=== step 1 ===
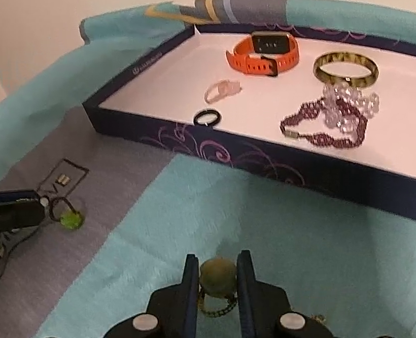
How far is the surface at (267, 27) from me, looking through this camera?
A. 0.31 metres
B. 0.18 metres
A
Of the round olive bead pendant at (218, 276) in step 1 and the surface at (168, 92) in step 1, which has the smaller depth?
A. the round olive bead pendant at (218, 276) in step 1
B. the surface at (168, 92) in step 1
A
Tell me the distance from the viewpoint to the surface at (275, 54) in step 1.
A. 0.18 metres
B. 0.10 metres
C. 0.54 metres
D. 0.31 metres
D
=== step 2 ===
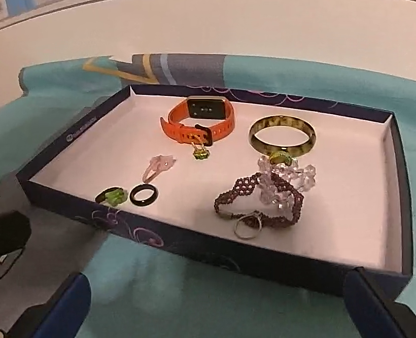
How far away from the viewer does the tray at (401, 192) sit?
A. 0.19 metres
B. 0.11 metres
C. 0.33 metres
A
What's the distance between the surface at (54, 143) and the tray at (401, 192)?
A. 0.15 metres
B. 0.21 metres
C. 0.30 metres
C
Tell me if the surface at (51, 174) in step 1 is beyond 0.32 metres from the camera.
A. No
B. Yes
A
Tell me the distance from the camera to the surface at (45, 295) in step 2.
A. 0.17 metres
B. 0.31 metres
A
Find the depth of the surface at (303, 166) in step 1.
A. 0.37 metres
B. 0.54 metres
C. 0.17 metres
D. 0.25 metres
C
